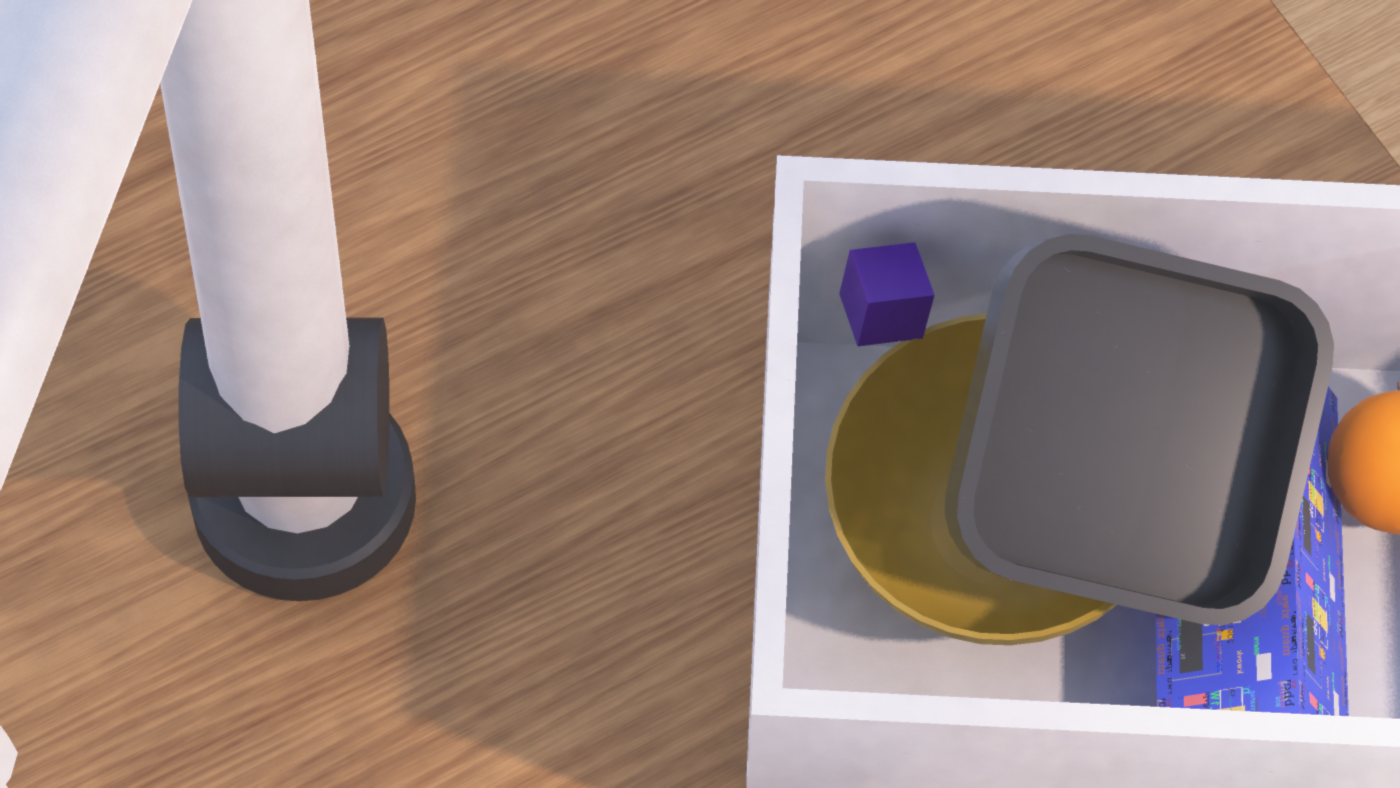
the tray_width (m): 0.17
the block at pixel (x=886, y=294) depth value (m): 1.82
